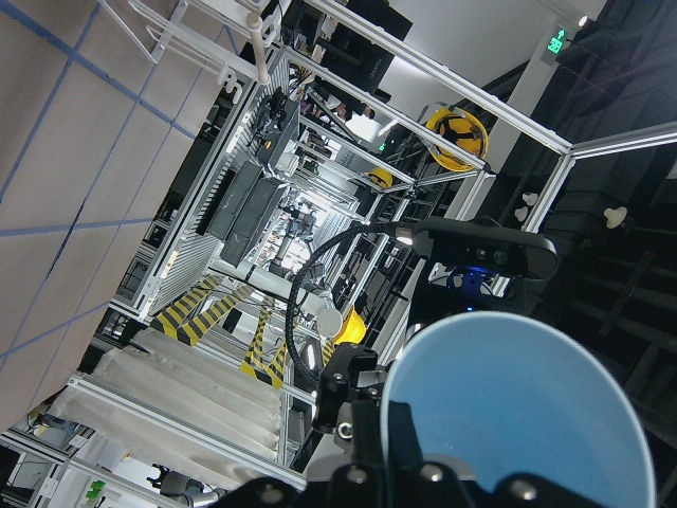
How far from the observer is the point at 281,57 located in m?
1.848

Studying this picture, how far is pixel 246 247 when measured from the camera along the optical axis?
84.04 inches

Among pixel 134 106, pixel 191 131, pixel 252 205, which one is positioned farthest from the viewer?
pixel 252 205

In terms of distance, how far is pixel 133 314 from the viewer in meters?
1.884

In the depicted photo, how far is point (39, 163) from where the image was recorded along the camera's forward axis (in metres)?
0.623

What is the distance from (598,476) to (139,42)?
0.751 metres

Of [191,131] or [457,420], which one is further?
[191,131]

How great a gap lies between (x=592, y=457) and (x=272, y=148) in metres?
2.274

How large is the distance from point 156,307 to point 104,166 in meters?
1.325

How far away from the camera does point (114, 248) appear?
1097 millimetres

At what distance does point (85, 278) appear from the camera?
1014mm

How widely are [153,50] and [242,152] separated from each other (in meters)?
1.320

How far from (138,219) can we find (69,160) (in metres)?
0.478

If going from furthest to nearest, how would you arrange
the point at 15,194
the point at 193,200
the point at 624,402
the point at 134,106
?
the point at 193,200 → the point at 134,106 → the point at 15,194 → the point at 624,402

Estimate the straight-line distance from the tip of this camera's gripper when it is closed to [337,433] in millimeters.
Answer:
43

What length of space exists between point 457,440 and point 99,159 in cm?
77.5

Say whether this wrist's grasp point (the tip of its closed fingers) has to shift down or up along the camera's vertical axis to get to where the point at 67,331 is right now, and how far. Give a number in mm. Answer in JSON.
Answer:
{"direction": "down", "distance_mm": 109}

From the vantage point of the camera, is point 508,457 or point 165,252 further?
point 165,252

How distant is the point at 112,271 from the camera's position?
1.171m

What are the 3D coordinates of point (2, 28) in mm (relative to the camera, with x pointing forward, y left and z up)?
(444, 309, 208)

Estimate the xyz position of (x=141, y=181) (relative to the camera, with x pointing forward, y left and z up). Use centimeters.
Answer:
(104.3, 42.5, 15.8)

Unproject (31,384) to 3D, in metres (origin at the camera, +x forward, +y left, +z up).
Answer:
(1.023, 0.649, -0.269)

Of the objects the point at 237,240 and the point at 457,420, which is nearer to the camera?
the point at 457,420

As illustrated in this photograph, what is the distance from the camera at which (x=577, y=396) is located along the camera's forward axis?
15.6 centimetres

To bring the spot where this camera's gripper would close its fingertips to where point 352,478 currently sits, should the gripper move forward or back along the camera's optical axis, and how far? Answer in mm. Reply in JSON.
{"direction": "back", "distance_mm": 49}

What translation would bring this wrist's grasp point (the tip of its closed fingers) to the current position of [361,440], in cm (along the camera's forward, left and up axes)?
(-2.9, 0.7, 0.8)

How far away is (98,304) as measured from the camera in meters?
1.204
